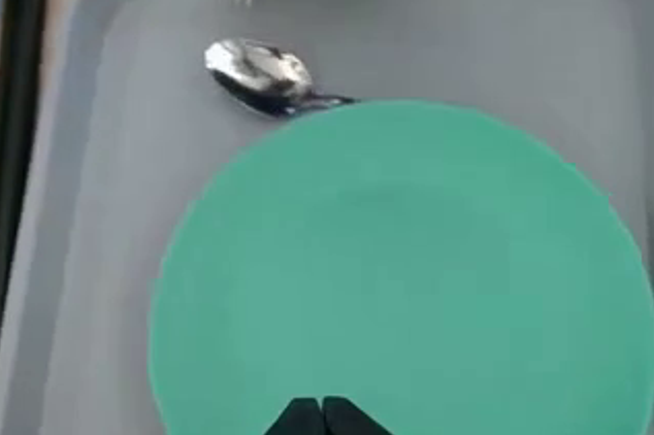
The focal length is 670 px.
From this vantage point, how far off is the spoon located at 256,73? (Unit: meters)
Depth: 0.387 meters.
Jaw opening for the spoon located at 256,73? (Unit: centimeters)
About 4.1 centimeters, judging by the image.
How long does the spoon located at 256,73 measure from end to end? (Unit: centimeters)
8.2 centimeters, roughly.
